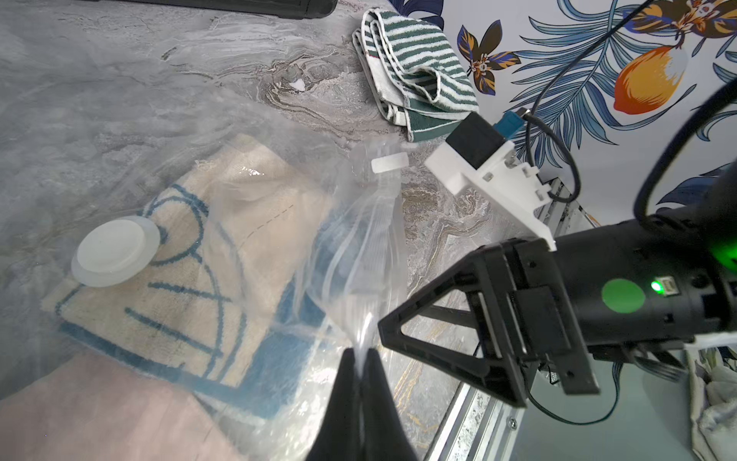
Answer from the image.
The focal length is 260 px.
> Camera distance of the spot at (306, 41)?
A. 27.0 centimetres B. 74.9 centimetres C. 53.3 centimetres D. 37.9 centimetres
D
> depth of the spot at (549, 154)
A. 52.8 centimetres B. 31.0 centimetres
A
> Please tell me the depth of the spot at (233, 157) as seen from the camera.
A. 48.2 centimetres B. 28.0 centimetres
B
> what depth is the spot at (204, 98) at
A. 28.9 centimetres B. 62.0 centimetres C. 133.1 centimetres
A
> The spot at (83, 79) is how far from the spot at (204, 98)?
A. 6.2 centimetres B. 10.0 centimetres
B
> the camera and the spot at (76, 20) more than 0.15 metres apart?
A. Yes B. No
A
